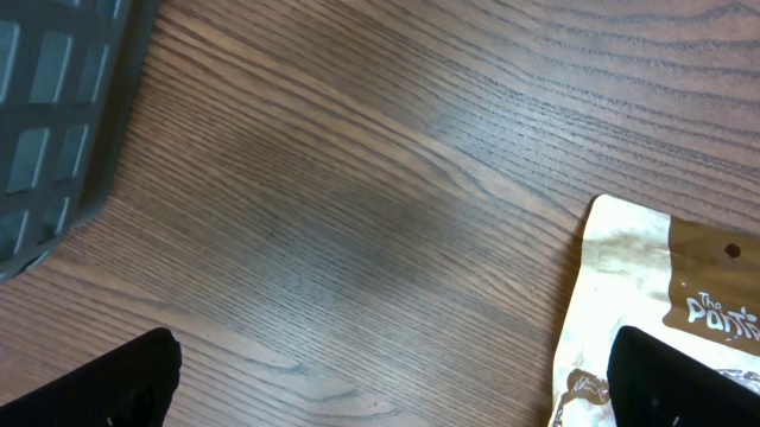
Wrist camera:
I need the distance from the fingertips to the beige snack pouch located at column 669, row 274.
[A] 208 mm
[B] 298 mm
[A] 208 mm
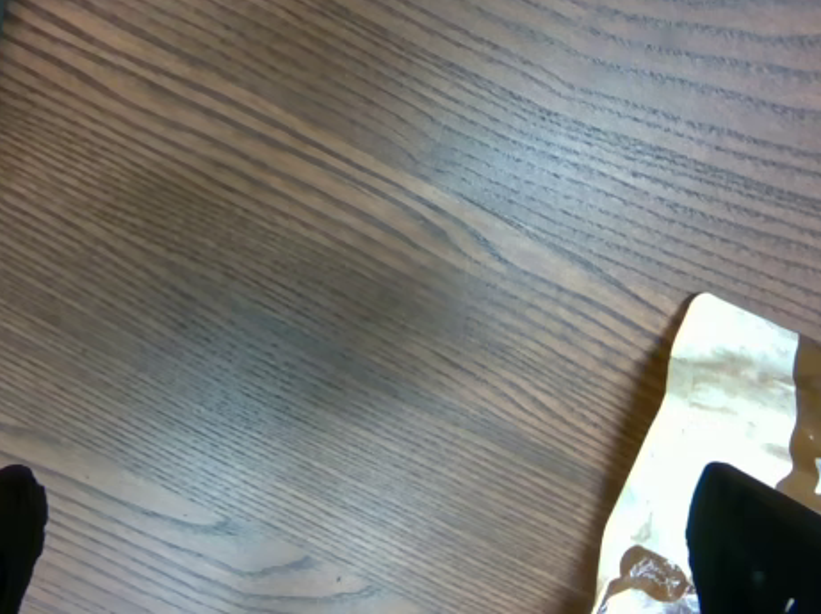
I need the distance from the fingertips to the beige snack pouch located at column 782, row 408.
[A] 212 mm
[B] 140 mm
[A] 212 mm
